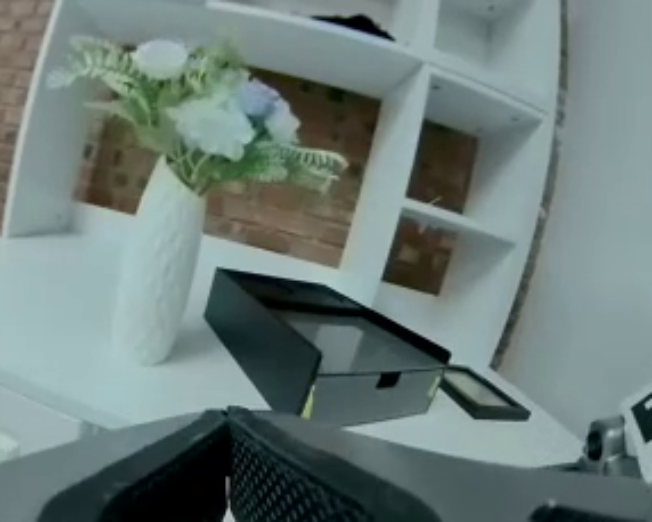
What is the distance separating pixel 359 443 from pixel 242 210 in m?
0.778

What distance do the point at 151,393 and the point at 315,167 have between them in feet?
0.833

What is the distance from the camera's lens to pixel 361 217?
757 mm

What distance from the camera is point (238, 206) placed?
32.31 inches

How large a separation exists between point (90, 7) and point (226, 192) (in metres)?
0.521

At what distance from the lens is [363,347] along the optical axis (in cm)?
38.5

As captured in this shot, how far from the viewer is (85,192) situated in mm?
730

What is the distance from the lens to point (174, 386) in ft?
0.919

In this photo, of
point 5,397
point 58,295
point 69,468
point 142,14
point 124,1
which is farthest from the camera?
point 142,14

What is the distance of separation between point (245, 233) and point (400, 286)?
1.387ft

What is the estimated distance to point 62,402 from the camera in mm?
201

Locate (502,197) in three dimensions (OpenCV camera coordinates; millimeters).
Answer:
(375, -127, 729)

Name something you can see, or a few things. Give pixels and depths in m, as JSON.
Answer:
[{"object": "vase", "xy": [156, 261], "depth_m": 0.269}]

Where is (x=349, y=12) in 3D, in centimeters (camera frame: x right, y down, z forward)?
(9.1, -59.0, 74.0)

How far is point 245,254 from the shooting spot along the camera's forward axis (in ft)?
2.583

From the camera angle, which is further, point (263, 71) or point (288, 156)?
point (263, 71)

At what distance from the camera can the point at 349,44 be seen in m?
0.556

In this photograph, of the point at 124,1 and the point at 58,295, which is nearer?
the point at 58,295
